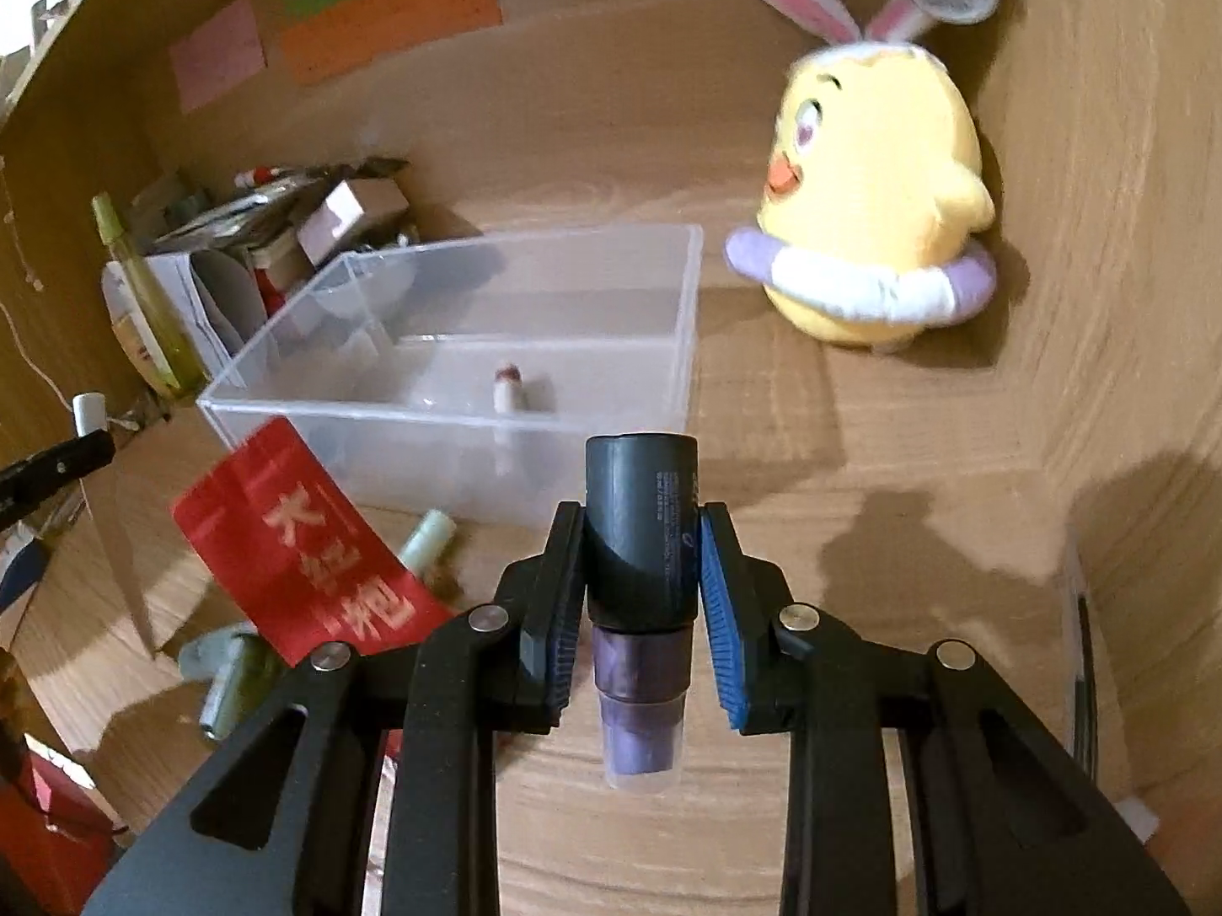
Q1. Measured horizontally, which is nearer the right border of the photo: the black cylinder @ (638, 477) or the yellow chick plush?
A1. The yellow chick plush

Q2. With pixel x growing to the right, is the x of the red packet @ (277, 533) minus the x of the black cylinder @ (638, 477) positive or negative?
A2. Negative

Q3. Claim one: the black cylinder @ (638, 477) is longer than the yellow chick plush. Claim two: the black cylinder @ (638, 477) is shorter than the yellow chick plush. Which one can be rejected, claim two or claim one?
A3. Claim one

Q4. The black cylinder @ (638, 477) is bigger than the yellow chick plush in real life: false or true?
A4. False

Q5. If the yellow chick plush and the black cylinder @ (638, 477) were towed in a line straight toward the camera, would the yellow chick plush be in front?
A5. No

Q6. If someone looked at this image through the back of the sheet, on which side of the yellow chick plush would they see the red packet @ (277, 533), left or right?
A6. Right

